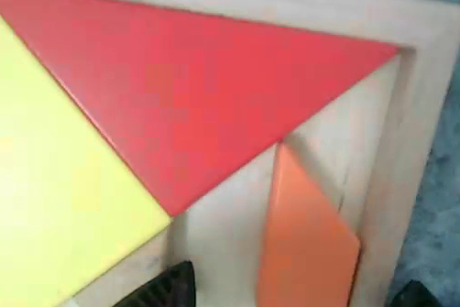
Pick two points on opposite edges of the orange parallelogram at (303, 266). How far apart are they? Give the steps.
Actual size ≈ 2.7 cm
Endpoints: (260, 260), (353, 274)
Size in pixels = sqrt((353 - 260)^2 + (274 - 260)^2) = 94 px
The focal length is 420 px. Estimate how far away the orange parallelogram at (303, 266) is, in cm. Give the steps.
Distance from the camera = focal length * actual size / size in pixels = 420 * 2.7 / 94 = 12.1 cm
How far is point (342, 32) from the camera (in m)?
0.10
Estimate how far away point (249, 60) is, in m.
0.11
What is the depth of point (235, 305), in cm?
13.1
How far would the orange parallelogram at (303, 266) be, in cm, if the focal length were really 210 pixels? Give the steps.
Distance from the camera = focal length * actual size / size in pixels = 210 * 2.7 / 94 = 6.0 cm
